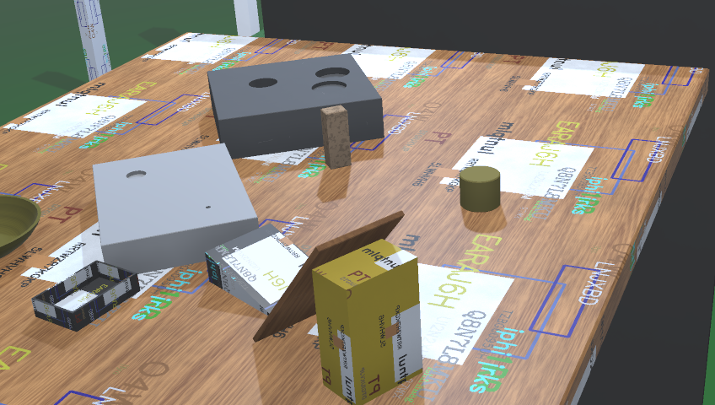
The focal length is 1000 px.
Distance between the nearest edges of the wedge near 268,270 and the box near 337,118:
165 mm
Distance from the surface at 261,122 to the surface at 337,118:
91 mm
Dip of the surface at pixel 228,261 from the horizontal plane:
17°
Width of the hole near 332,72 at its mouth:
38 mm
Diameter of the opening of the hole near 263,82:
31 mm
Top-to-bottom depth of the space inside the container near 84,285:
14 mm
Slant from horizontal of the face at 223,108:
0°
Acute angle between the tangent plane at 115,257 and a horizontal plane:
90°
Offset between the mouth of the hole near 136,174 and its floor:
4 mm
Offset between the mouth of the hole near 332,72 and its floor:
8 mm
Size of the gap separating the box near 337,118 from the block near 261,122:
41 mm
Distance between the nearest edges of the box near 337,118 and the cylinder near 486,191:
134 mm
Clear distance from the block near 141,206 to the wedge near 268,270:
9 mm
